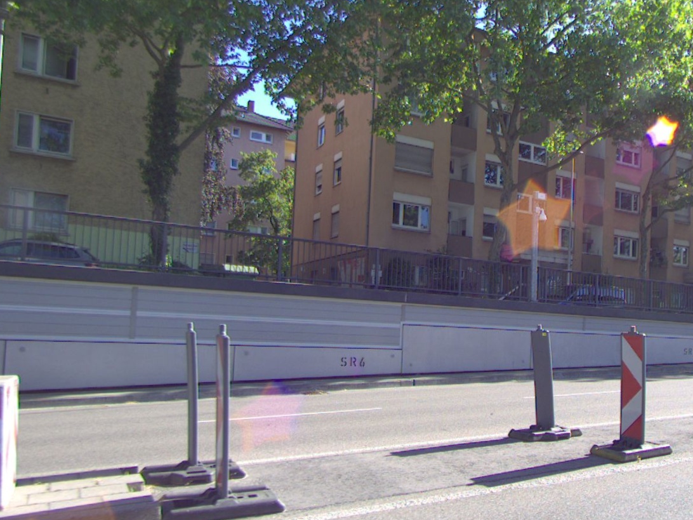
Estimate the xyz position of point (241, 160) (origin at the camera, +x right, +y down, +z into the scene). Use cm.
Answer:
(-872, -802, 5562)

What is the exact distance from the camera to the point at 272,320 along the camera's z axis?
13900mm

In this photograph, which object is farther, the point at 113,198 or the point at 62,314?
the point at 113,198

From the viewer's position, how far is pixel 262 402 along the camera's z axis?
420 inches

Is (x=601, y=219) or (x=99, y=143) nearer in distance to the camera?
(x=99, y=143)

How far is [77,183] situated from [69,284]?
1434cm

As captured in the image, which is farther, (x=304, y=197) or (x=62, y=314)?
(x=304, y=197)

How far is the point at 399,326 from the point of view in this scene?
15.1 m

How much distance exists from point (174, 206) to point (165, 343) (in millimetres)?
14665

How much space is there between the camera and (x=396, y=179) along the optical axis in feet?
101

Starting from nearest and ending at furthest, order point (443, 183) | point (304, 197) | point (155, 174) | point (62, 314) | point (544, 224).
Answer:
point (62, 314) → point (155, 174) → point (443, 183) → point (544, 224) → point (304, 197)

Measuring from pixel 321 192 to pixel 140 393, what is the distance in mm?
25337

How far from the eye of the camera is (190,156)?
2718 cm

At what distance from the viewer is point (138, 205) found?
2625 centimetres

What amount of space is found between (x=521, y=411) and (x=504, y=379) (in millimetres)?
5759

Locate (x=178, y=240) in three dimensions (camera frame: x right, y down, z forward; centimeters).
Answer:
(-672, -69, 2674)

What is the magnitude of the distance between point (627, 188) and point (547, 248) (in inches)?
369

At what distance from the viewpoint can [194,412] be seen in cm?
947

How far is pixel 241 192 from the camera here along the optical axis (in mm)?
53415

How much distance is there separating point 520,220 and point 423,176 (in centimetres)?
646

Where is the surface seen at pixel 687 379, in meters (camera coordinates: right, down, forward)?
(7.94, 2.65, 13.54)

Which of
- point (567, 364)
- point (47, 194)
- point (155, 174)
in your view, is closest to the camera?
point (567, 364)

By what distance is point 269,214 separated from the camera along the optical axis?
62.0 metres
